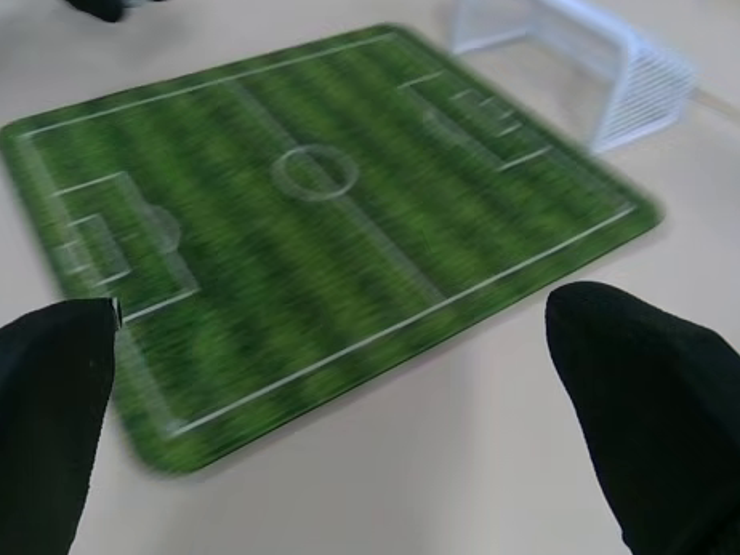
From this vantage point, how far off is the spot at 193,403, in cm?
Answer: 20.3 centimetres from the camera.
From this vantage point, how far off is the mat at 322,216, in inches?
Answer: Somewhere near 10.6 inches.
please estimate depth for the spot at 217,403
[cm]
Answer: 20.4 centimetres from the camera.
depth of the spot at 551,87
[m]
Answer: It's roughly 0.364 metres from the lens.
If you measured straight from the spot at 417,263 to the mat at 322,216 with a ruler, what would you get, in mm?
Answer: My estimate is 45 millimetres.
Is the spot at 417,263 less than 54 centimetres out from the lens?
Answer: Yes
